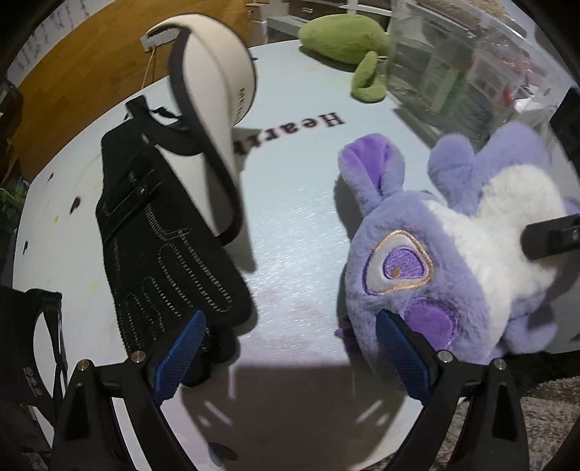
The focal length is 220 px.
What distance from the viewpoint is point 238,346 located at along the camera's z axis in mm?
159

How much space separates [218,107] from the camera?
10.6 centimetres

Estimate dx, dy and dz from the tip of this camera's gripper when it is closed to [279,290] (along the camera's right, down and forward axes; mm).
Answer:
(-6, -2, 43)

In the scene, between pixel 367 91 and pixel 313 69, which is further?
pixel 313 69

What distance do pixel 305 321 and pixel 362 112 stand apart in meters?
0.266

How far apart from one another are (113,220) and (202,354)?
0.151 meters

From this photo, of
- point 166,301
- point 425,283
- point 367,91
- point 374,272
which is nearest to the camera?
point 425,283

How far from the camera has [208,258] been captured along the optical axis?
0.479 feet

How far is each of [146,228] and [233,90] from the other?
134 mm

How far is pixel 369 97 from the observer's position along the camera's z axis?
24.7cm

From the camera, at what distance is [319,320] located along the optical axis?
164mm

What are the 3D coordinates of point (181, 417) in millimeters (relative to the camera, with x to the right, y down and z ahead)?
(-93, 146, 135)

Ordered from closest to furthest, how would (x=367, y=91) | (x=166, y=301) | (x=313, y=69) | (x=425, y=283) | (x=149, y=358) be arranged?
(x=149, y=358)
(x=425, y=283)
(x=166, y=301)
(x=367, y=91)
(x=313, y=69)

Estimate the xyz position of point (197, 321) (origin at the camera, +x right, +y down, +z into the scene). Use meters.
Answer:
(-0.045, 0.036, 0.099)

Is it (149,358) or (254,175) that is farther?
(254,175)

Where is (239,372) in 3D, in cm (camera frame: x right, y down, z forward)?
(-3.8, 9.7, 15.2)

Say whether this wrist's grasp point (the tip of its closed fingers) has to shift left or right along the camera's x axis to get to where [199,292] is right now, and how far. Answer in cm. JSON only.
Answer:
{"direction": "left", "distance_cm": 6.0}

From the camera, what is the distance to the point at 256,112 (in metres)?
0.247

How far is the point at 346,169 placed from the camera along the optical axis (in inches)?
5.93

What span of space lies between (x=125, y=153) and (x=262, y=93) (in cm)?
20.4

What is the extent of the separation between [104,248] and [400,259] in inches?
9.66

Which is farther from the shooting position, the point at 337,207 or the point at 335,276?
the point at 337,207

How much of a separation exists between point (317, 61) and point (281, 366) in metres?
0.470

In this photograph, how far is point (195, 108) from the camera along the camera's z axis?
0.080m

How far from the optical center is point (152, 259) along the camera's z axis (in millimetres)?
150

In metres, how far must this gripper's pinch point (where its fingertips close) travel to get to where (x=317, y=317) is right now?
0.045

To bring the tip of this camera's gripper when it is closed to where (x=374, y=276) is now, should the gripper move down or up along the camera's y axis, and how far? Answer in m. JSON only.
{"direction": "up", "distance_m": 0.020}
